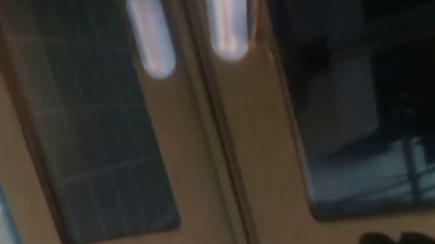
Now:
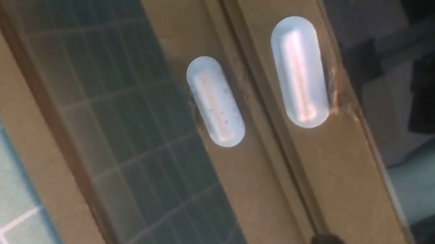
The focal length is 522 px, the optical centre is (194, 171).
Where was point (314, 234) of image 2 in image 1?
[227, 168]
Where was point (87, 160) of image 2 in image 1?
[24, 80]
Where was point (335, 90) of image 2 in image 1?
[255, 25]
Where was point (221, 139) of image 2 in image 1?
[151, 67]
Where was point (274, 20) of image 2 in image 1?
out of view
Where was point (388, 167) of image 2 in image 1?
[297, 106]
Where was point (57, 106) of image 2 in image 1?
[1, 22]
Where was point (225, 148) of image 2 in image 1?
[156, 79]
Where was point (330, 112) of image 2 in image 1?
[249, 46]
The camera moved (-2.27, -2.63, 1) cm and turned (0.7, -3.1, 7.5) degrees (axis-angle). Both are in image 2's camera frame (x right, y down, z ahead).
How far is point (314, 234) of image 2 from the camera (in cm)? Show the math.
In image 1: (227, 168)
Lens distortion: small
Without the rotation = (227, 168) rotated by (-0.7, 3.1, -7.5) degrees = (255, 168)
Shift in y = 168 - 234 = -66 px
Pixels from centre = 168 - 171 = -3 px
Depth = (focal length · move down - pixels from centre · move ahead) / shift = (522 · (-2.63) - (-3) · 1) / (-66) = (-1372.86 - (-3)) / (-66) = -1369.86 / (-66) = 20.8 cm
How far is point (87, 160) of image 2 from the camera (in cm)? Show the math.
In image 1: (24, 80)
Lens distortion: small
Without the rotation = (24, 80) rotated by (-0.7, 3.1, -7.5) degrees = (45, 109)
Shift in y = 109 - 160 = -51 px
Pixels from centre = 109 - 171 = -62 px
Depth = (focal length · move down - pixels from centre · move ahead) / shift = (522 · (-2.63) - (-62) · 1) / (-51) = (-1372.86 - (-62)) / (-51) = -1310.86 / (-51) = 25.7 cm
